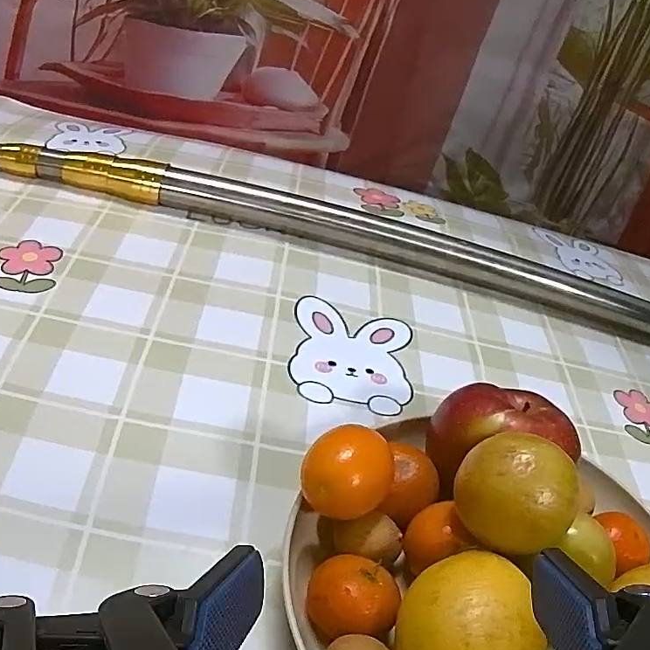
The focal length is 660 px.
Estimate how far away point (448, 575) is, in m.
0.211
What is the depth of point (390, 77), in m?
0.681
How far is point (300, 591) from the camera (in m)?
0.227
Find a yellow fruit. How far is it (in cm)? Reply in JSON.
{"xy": [473, 647], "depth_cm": 19.3}
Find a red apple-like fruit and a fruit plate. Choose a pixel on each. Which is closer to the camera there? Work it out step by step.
Red apple-like fruit: at (482, 411), depth ~ 27.3 cm
Fruit plate: at (302, 553), depth ~ 23.8 cm
Depths: 23.8 < 27.3
Answer: fruit plate
